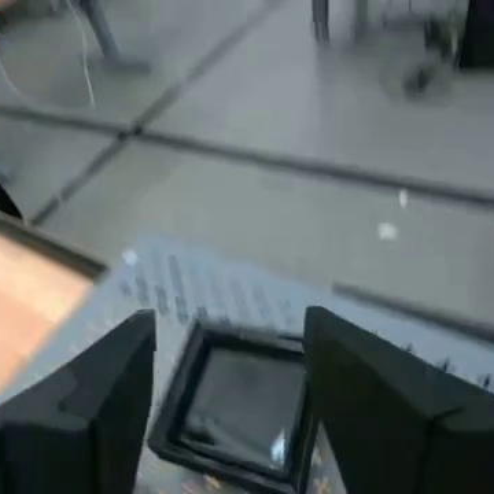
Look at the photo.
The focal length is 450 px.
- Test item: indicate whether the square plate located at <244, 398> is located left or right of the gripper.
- right
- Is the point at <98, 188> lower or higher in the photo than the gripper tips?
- higher
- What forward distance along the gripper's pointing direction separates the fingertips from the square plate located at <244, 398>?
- 2.2 in
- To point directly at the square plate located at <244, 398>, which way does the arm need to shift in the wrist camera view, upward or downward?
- down
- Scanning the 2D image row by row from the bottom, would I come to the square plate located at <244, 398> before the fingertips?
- yes
